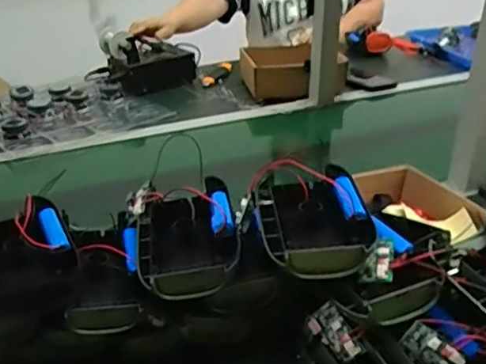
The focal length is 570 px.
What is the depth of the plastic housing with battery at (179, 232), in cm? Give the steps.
Edges: (205, 178), (204, 298)
Real size: about 11.8 cm
Size in pixels = sqrt((205 - 204)^2 + (298 - 178)^2) = 120 px
Distance = focal length * real size / size in pixels = 570 * 11.8 / 120 = 56.0 cm
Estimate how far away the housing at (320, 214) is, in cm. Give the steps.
Edges: (254, 221), (372, 221)
Real size: about 11.1 cm
Size in pixels = 372 - 254 = 118 px
Distance = focal length * real size / size in pixels = 570 * 11.1 / 118 = 53.6 cm
